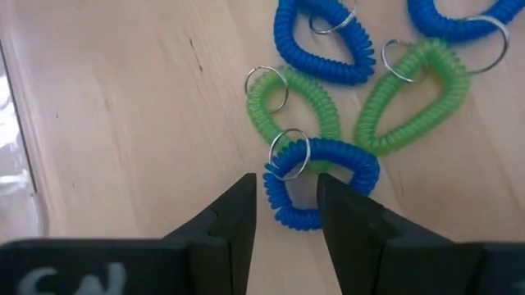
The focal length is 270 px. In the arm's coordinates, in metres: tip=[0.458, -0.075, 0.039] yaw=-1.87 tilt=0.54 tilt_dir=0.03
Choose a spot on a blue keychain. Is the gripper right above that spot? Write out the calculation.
Blue keychain: pixel (302, 219)
Going straight down, the gripper lands at: (291, 191)
Error right in the picture ≈ 0.006 m
Error up in the picture ≈ -0.013 m
Picture right, in the arm's axes = (cos(yaw), sin(yaw)) = (cos(-1.87), sin(-1.87)) = (-0.295, -0.956)
Picture up, in the arm's axes = (-sin(yaw), cos(yaw)) = (0.956, -0.295)
Move = error right × picture right + error up × picture up = 0.006 × (-0.295, -0.956) + (-0.013) × (0.956, -0.295) = (-0.014, -0.002) m
Target = tip + move = (0.458, -0.075) + (-0.014, -0.002) = (0.444, -0.077) m
Distance to move = √((-0.014)² + (-0.002)²) = 0.014 m
Lined up (within 0.02 m)? 0.014 < 0.02, so yes
